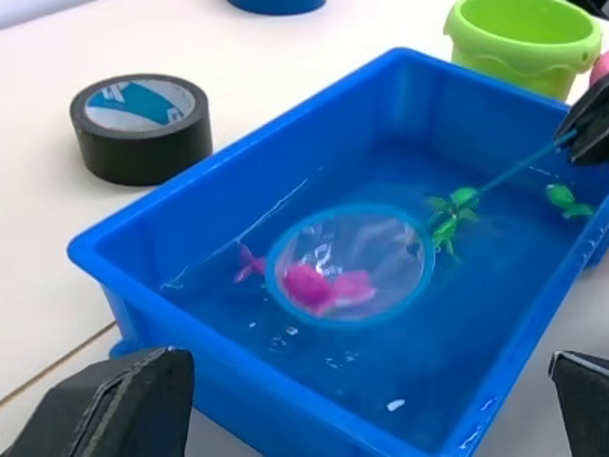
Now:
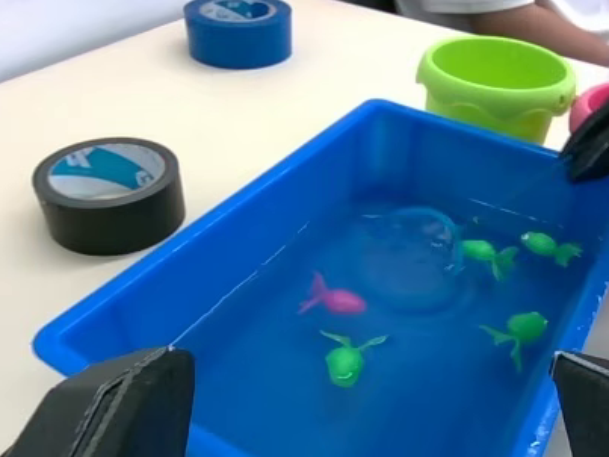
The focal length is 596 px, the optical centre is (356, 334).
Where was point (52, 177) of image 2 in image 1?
[88, 108]
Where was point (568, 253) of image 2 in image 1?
[578, 208]
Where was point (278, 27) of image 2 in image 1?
out of view
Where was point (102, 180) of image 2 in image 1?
[134, 115]
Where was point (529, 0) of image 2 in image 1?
out of view
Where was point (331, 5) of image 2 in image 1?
out of view
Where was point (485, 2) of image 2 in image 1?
out of view
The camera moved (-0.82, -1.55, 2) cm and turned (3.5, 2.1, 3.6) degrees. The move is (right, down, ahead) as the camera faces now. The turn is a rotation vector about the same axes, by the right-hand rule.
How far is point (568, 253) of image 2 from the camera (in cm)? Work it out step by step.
Same point in image 1: (578, 208)
Lens distortion: small
Without the rotation = (578, 208) rotated by (-3.5, -2.1, -3.6) degrees = (544, 234)
Shift in x = 544 − 568 = -24 px
Pixels from centre = 544 − 356 = 188 px
Depth = (focal length × move right − pixels from centre × move ahead) / shift = (596 × (-0.82) − 188 × 2) / (-24) = (-488.72 − 376) / (-24) = -864.72 / (-24) = 36.0 cm
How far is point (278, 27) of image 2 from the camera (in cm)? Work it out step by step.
Same point in image 1: out of view, so can't triangulate
Depth ≈ 61.2 cm
